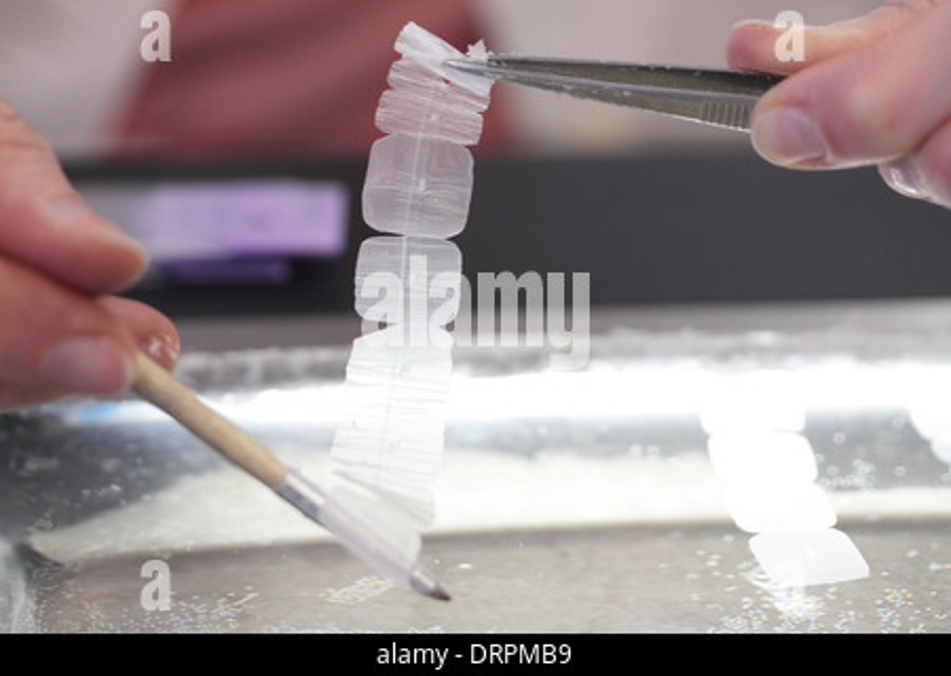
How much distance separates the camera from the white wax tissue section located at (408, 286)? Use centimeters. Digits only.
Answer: 26.8
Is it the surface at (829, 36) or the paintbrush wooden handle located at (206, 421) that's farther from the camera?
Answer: surface at (829, 36)
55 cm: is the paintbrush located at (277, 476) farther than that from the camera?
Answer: No.
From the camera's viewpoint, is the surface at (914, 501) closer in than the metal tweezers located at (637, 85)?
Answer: No.
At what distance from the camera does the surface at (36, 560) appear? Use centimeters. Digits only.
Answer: 26.9
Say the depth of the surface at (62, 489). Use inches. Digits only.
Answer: 11.4
